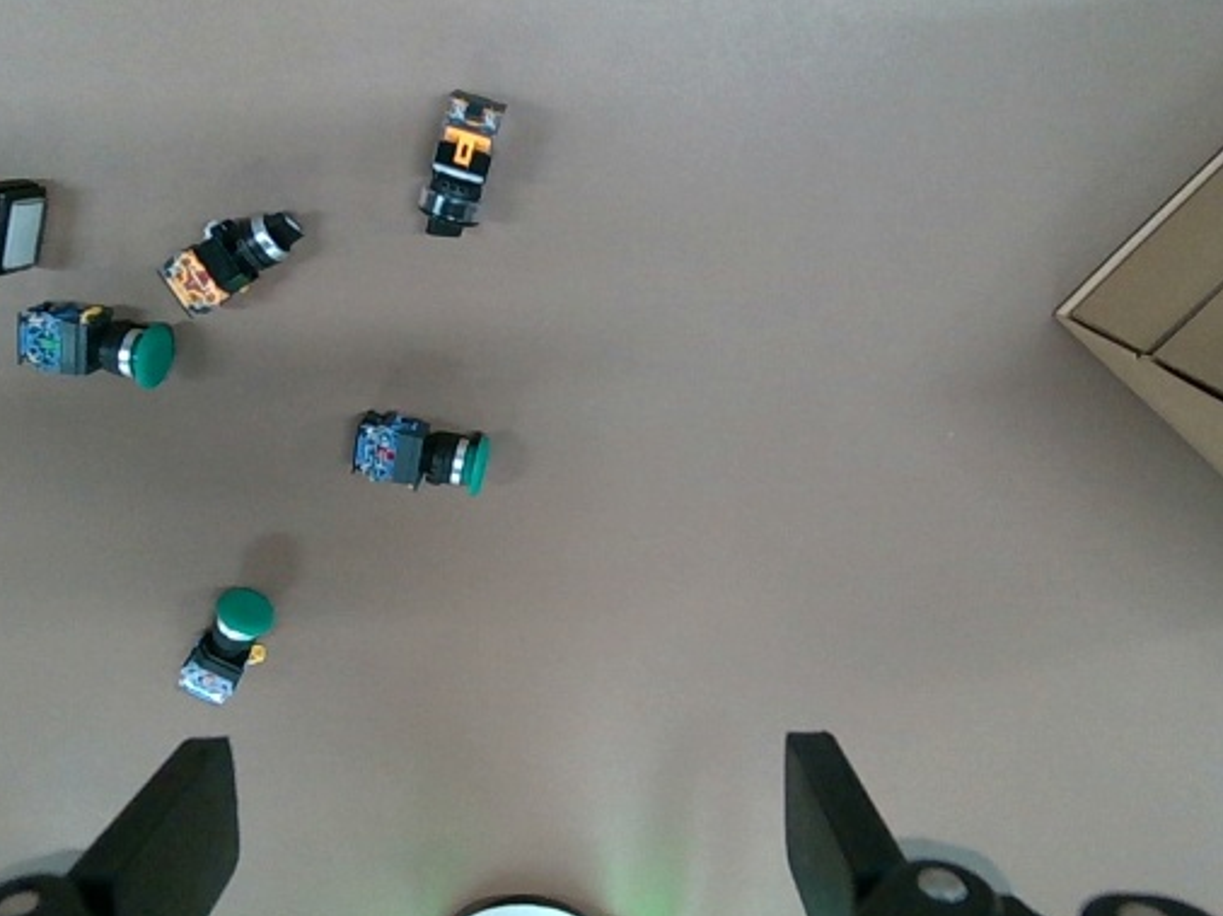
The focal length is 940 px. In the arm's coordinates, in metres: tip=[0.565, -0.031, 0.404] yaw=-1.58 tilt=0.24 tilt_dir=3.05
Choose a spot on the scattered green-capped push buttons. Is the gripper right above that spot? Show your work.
Scattered green-capped push buttons: pixel (421, 453)
Spot straight below the gripper: (560, 267)
Error right in the picture ~ -0.084 m
Error up in the picture ~ -0.105 m
Picture right, in the arm's axes = (cos(yaw), sin(yaw)) = (cos(-1.58), sin(-1.58)) = (-0.009, -1.000)
Picture up, in the arm's axes = (-sin(yaw), cos(yaw)) = (1.000, -0.009)
Move = error right * picture right + error up * picture up = -0.084 * (-0.009, -1.000) + (-0.105) * (1.000, -0.009) = (-0.104, 0.085) m
Goal = tip + move = (0.565, -0.031) + (-0.104, 0.085) = (0.461, 0.054) m
Distance to move = sqrt((-0.104)**2 + 0.085**2) = 0.134 m
Lined up (within 0.02 m)? 0.134 >= 0.02, so no
